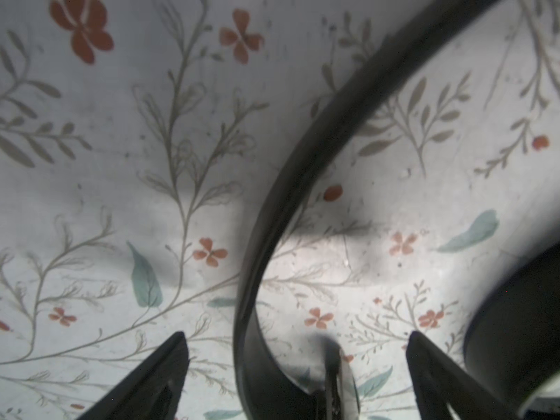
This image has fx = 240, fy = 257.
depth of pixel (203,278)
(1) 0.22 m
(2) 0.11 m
(2)

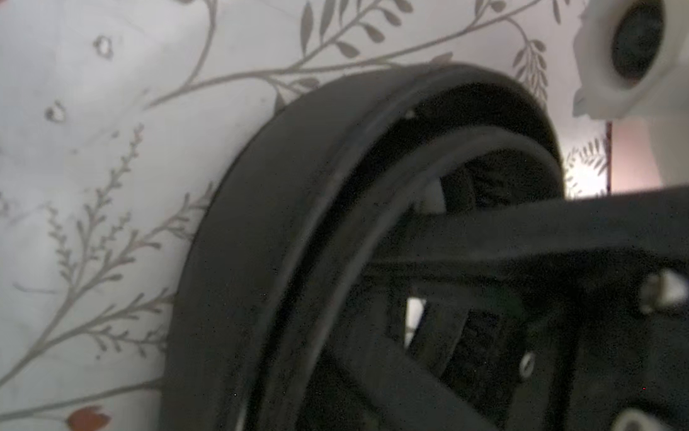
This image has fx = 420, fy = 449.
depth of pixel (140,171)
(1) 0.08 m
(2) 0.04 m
(1)

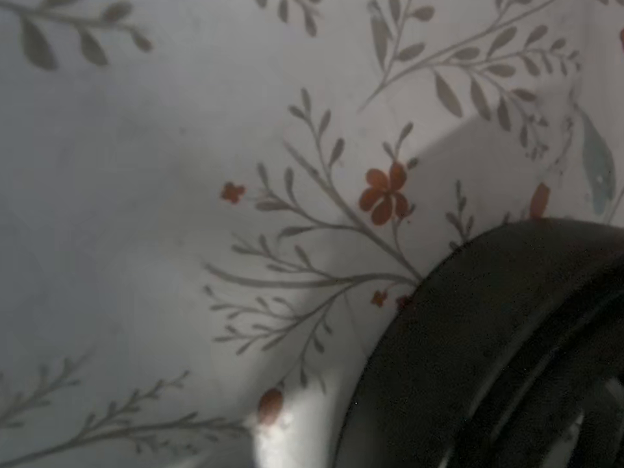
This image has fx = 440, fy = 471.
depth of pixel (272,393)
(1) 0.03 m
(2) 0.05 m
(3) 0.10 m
(3)

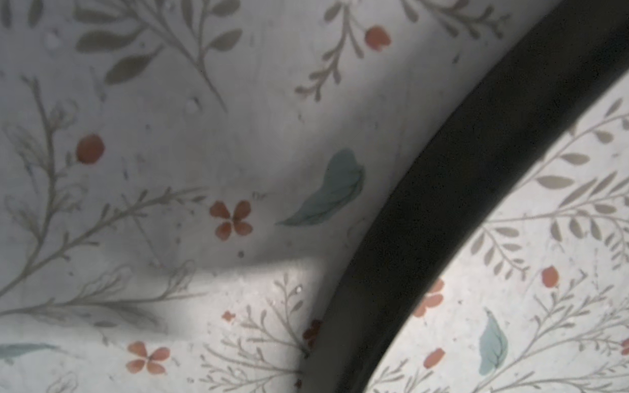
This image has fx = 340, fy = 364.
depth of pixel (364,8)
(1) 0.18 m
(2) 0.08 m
(2)

